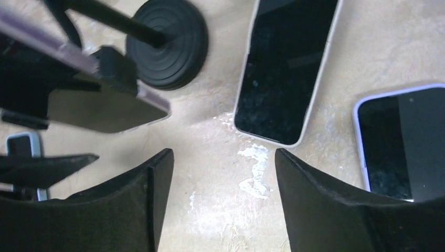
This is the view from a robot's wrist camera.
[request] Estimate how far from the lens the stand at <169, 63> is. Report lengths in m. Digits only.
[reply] 0.263
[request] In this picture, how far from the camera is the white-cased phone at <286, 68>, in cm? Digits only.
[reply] 22.3
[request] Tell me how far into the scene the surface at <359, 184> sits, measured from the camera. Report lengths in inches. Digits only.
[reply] 8.5
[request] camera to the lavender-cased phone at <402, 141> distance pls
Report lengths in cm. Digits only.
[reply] 19.2
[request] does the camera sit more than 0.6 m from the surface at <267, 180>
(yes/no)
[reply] No
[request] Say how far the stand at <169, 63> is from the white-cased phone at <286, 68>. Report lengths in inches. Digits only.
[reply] 5.2
